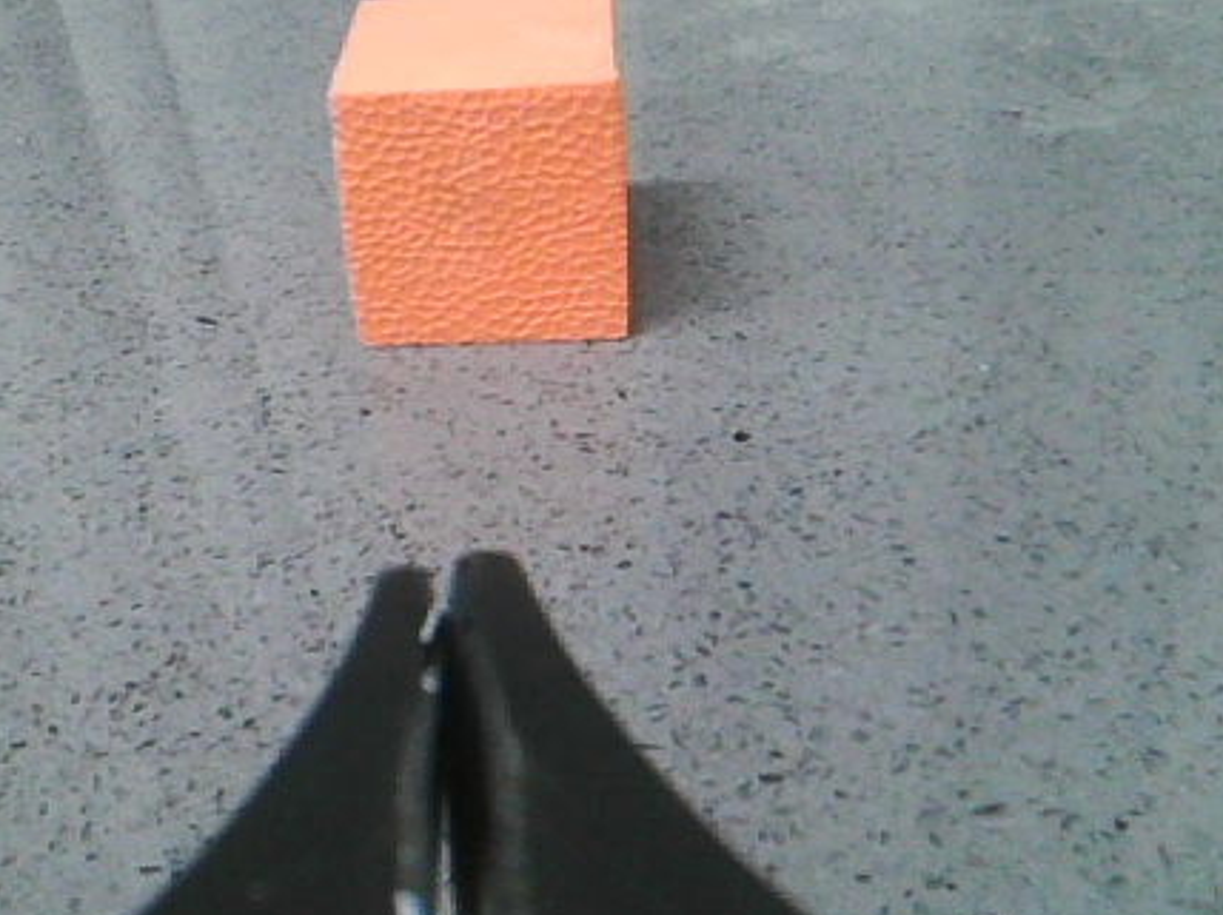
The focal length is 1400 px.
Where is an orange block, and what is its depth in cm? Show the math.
Position in the image: (480, 118)
Edges: (336, 171), (624, 162)
Apparent span = √((624 − 336)² + (171 − 162)²) = 288 px
Physical span ≈ 5.8 cm
Distance from the camera = focal length × physical span ÷ apparent span = 1400 × 5.8 ÷ 288 = 28.2 cm
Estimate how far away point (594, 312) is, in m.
0.297
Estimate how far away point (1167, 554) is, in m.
0.230
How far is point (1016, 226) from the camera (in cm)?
33.3
